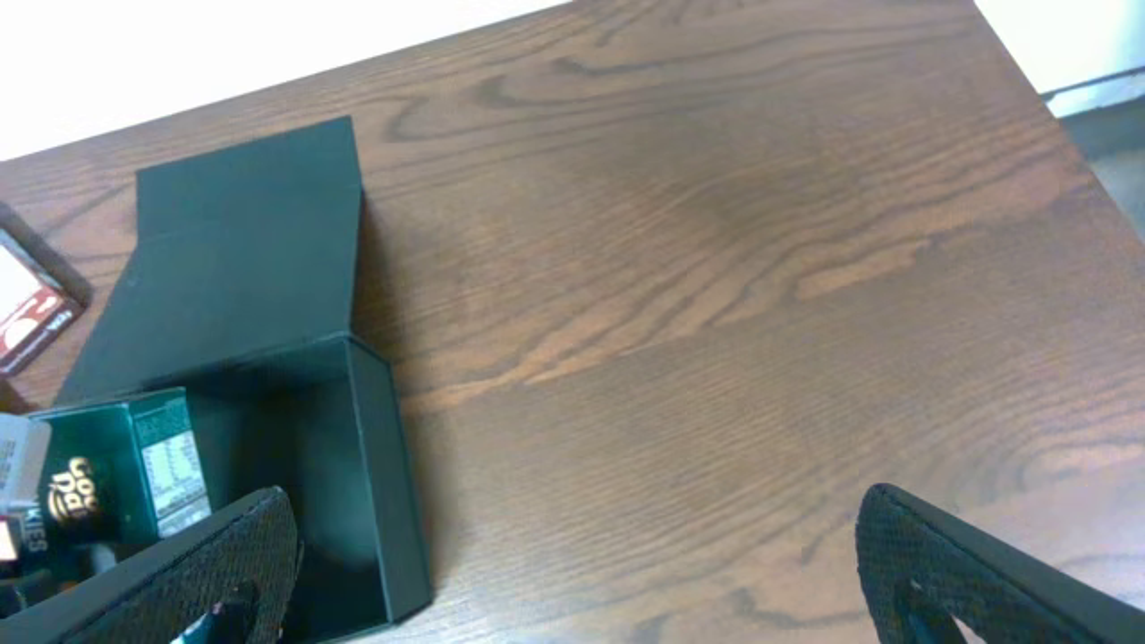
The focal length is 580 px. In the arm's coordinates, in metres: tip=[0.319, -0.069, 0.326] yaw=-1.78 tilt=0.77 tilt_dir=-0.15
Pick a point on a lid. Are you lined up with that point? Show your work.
Lid: pixel (237, 279)
Where the gripper would land, going straight down: (595, 527)
Error right in the image ≈ -0.266 m
Error up in the image ≈ 0.175 m
Image right, in the arm's axes = (cos(yaw), sin(yaw)) = (cos(-1.78), sin(-1.78)) = (-0.208, -0.978)
Image up, in the arm's axes = (-sin(yaw), cos(yaw)) = (0.978, -0.208)
Move = error right × image right + error up × image up = -0.266 × (-0.208, -0.978) + 0.175 × (0.978, -0.208) = (0.226, 0.224) m
Target = tip + move = (0.319, -0.069) + (0.226, 0.224) = (0.545, 0.155) m
Length of the move = √(0.226² + 0.224²) = 0.318 m
Lined up (within 0.02 m)? 0.318 ≥ 0.02, so no
